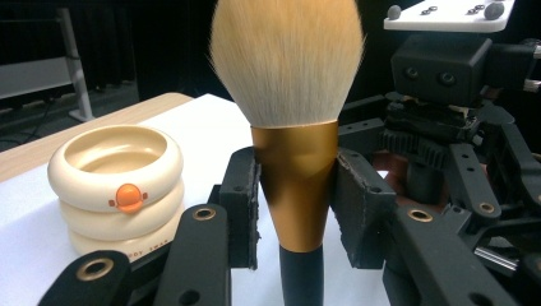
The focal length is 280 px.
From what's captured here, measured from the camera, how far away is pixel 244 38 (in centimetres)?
7.1

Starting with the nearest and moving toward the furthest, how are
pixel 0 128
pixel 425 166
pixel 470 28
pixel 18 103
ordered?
pixel 470 28, pixel 425 166, pixel 0 128, pixel 18 103

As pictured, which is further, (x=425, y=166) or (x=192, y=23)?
(x=192, y=23)

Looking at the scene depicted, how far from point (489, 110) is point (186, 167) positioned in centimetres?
33.3

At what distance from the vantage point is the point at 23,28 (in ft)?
4.535

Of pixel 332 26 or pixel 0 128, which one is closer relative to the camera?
pixel 332 26

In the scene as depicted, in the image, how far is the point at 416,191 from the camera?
0.189m

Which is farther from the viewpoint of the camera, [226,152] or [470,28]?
[226,152]

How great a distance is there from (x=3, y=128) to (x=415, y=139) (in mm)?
2066

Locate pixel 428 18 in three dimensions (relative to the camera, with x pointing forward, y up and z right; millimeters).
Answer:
(136, 67, 78)

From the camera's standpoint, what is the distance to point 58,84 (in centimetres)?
156.1

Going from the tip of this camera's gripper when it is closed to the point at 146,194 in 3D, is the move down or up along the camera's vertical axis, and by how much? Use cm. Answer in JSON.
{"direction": "down", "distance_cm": 2.5}

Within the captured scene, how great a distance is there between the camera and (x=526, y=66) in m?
0.125

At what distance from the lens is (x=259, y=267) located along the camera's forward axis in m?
0.270

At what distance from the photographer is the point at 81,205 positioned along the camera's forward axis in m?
0.206

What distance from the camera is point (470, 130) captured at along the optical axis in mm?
144

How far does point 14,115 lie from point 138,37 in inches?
37.83

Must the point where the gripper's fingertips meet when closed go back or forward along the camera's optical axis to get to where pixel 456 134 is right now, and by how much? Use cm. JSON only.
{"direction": "forward", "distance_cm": 3.2}

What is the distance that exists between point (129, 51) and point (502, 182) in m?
2.503

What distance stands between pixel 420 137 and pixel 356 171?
112 millimetres

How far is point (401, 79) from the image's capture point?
160mm

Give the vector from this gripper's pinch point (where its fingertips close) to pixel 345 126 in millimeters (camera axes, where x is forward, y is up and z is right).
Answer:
(63, 24, 38)

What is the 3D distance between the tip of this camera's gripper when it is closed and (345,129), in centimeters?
7.3

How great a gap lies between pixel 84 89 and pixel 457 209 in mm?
1914

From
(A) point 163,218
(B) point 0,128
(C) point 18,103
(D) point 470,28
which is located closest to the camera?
(D) point 470,28

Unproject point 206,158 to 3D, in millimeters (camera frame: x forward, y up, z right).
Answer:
(404, -8, -94)

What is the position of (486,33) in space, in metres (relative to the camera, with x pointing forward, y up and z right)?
(0.133, 0.058, 0.105)
